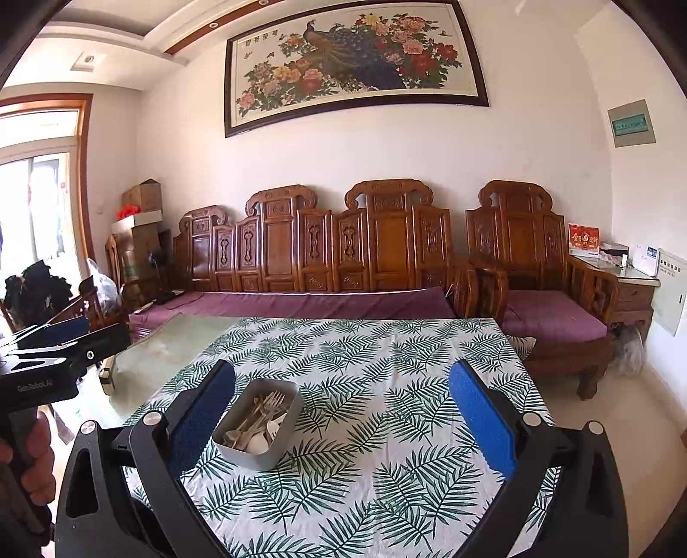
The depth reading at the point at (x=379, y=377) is 0.62 metres.
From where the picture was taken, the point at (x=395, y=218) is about 1.48 metres away.
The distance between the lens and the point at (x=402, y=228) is 1.47 metres.
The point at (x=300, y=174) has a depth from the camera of 1.58 metres.
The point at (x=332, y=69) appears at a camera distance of 1.28 metres.
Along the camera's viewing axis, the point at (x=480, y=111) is 1.19 metres out.
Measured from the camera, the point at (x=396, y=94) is 1.27 metres away.
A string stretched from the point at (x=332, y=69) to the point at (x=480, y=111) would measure 0.98 metres.
